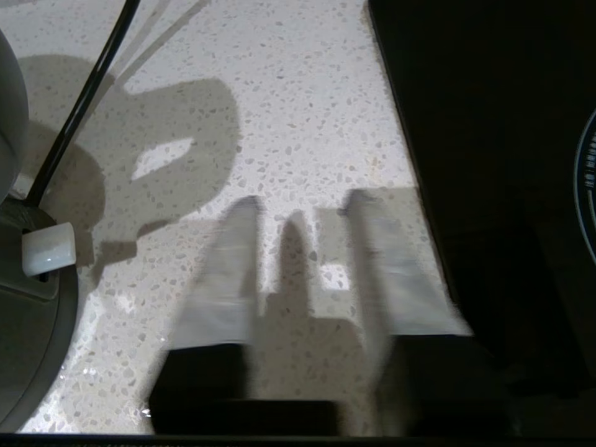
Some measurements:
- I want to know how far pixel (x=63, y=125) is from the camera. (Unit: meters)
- 0.210 meters
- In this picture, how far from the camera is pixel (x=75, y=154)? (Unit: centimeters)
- 20.4 centimeters
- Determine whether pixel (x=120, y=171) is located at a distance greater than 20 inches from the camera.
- no
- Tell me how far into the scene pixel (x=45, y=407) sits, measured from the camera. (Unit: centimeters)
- 16.2 centimeters
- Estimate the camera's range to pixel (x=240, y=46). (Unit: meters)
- 0.226 meters
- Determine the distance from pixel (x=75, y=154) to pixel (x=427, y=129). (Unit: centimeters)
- 17.9 centimeters
